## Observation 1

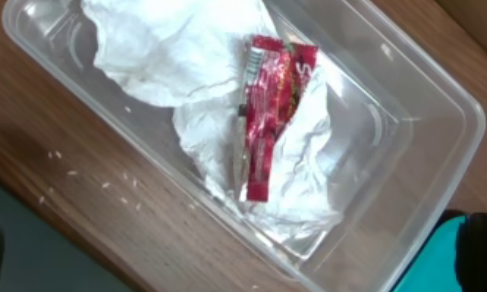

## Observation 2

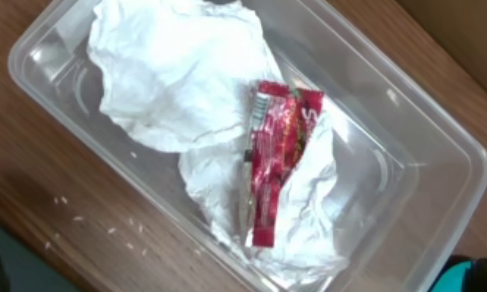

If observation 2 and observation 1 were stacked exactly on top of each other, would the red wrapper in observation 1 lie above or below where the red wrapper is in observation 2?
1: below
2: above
2
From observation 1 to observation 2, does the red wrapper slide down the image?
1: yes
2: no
1
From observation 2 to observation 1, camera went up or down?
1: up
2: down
2
